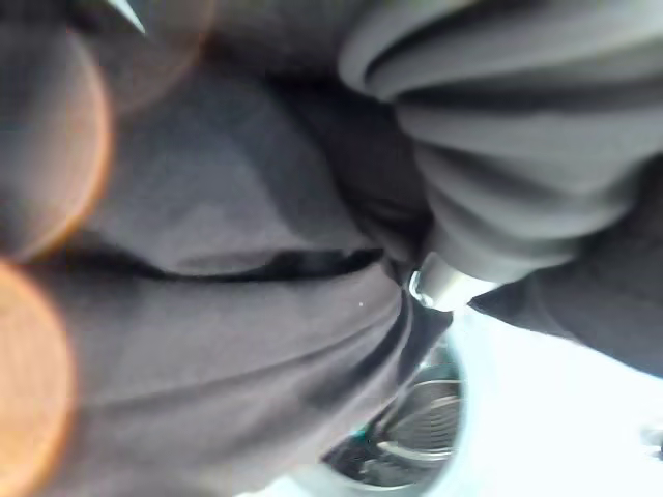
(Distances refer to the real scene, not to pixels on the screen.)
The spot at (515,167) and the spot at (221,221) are 5 cm apart.
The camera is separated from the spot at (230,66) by 7 cm.
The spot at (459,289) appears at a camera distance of 8 cm.
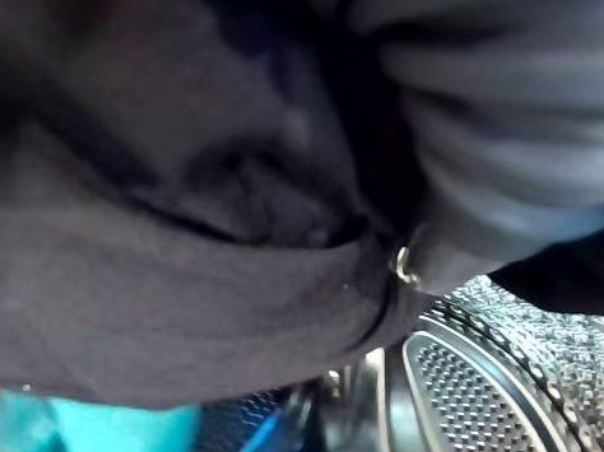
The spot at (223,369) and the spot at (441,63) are 7 cm apart.
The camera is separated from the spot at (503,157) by 5 cm.
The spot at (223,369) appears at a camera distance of 8 cm.
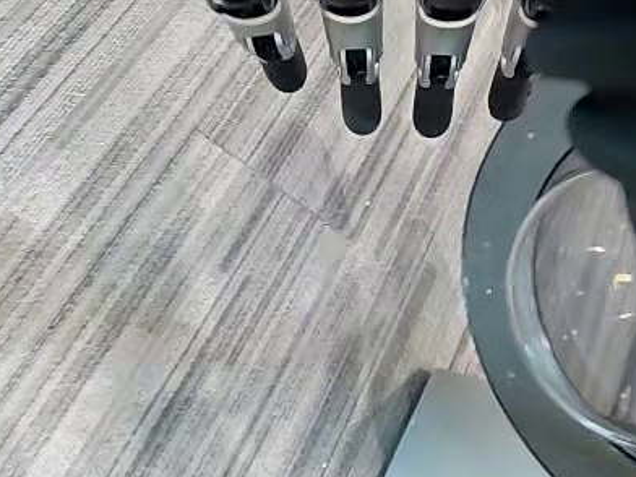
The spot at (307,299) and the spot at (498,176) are 29 cm apart.
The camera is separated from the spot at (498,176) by 45 cm.
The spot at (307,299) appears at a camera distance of 63 cm.
